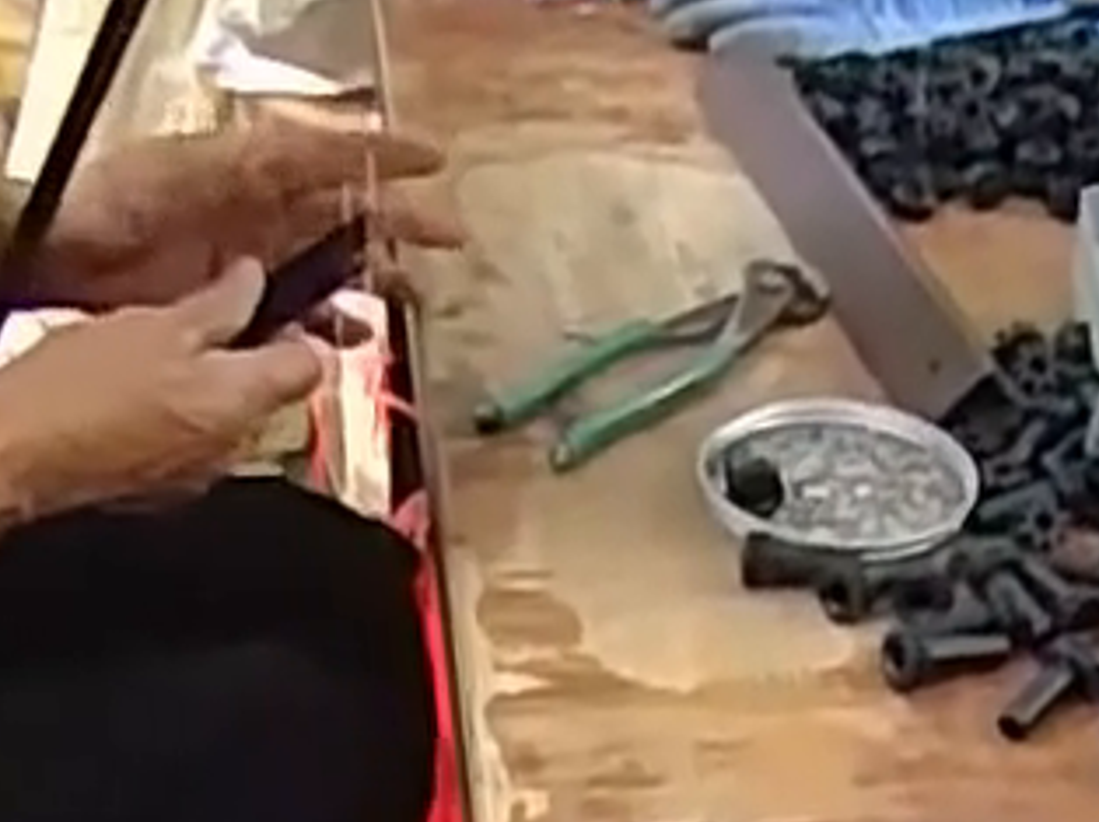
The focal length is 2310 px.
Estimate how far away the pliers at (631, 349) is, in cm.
84.2
